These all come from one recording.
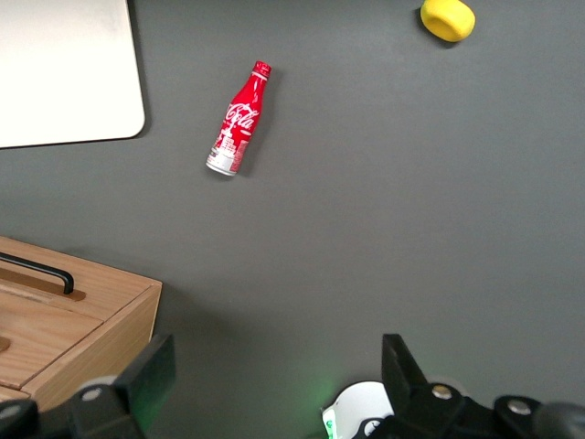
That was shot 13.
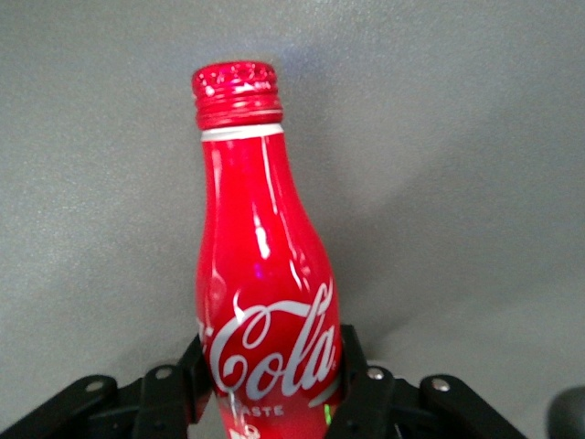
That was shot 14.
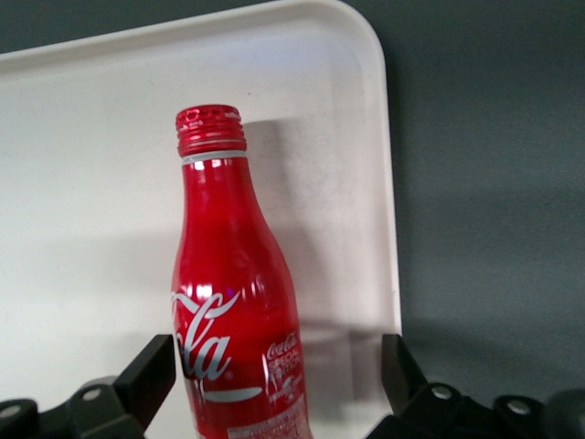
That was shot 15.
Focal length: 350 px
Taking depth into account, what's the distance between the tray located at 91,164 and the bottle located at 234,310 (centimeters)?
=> Roughly 12.8 cm in a straight line.
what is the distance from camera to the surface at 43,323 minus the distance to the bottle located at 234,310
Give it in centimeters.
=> Roughly 7.6 cm farther from the camera.
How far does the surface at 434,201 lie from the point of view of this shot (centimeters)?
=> Around 16.6 cm.
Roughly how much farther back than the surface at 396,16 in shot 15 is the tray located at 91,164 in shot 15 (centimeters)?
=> 3.2 cm, approximately.
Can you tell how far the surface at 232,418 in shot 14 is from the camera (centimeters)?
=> Around 11.6 cm.
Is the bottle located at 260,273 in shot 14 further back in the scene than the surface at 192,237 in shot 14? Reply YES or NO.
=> NO
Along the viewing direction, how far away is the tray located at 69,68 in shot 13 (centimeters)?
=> About 59.7 cm.
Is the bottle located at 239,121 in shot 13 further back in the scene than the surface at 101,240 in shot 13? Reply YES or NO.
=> NO
